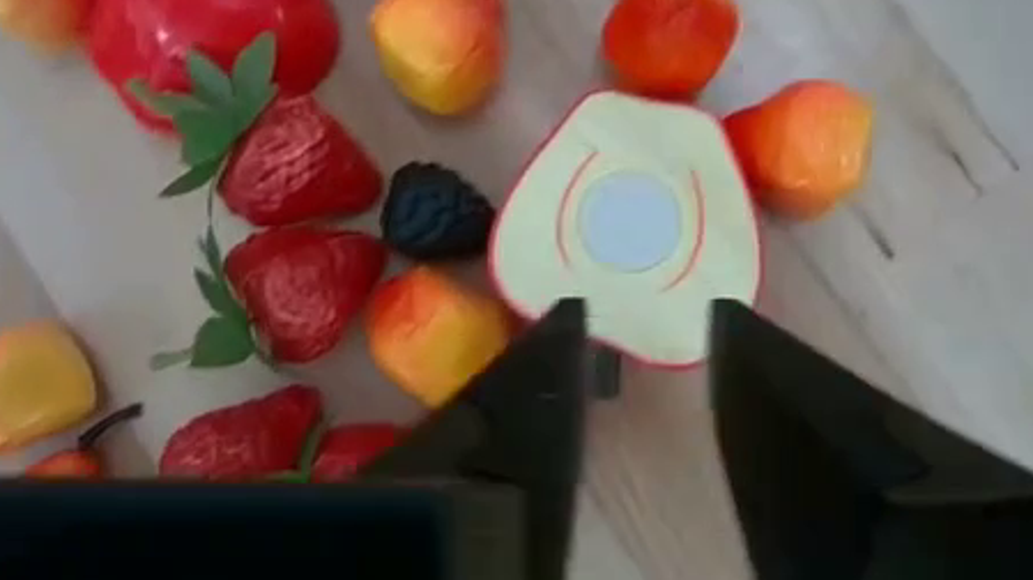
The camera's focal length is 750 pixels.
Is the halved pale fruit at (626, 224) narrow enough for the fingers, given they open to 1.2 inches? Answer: no
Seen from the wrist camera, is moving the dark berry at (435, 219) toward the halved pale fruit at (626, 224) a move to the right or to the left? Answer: right
